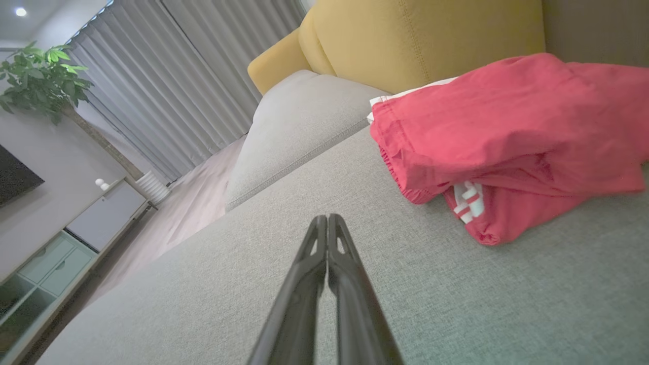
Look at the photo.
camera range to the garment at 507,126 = 0.15 meters.
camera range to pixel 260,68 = 2.62 meters.
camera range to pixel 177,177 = 3.88 meters.
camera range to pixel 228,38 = 3.14 meters.
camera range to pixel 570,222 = 0.15 meters.
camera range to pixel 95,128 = 3.02 meters.
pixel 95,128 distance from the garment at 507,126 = 4.24 meters.
